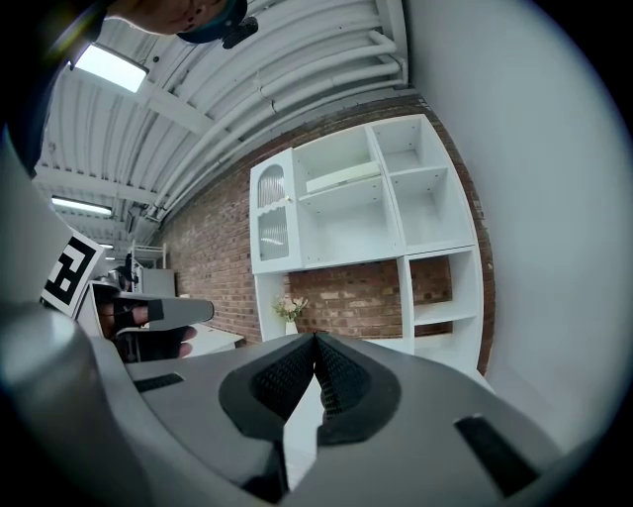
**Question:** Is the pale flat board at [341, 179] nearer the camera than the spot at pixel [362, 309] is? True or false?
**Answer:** True.

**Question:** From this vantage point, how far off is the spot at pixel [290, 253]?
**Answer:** 65.7 cm.

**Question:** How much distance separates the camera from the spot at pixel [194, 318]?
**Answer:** 13.4 cm.

